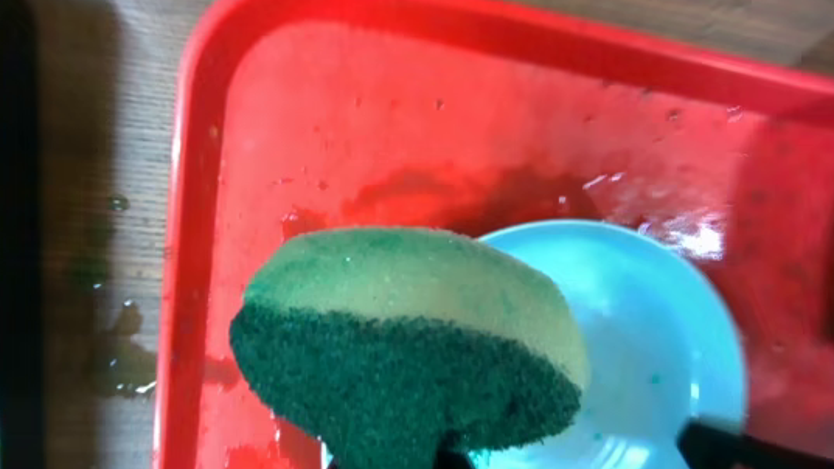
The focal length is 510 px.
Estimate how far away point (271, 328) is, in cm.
7.8
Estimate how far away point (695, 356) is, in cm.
22.9
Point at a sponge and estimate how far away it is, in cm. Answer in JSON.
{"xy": [409, 342], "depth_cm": 7.4}
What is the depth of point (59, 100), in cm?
17.7
